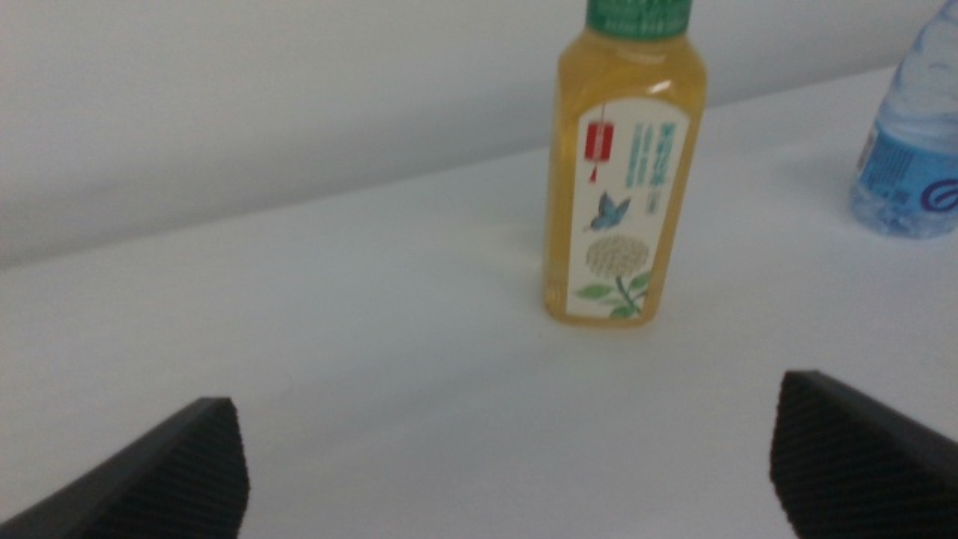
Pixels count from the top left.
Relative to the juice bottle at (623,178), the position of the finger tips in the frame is lower.
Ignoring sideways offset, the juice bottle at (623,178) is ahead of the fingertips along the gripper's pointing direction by 0.182 m.
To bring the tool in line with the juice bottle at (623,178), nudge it right.
